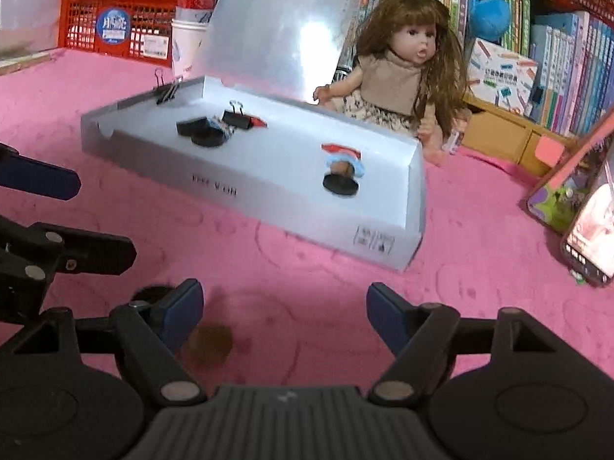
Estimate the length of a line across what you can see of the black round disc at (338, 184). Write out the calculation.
Real size ≈ 3.3 cm
Edge pixels: (323, 180), (358, 190)
Size in pixels = sqrt((358 - 323)^2 + (190 - 180)^2) = 36 px
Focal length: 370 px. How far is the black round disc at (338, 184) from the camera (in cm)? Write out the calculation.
Depth = focal length * real size / size in pixels = 370 * 3.3 / 36 = 33.9 cm
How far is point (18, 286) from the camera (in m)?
0.081
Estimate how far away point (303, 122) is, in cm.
45.2
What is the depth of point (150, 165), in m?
0.279
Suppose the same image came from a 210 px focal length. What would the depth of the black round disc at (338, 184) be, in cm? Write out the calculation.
Depth = focal length * real size / size in pixels = 210 * 3.3 / 36 = 19.2 cm
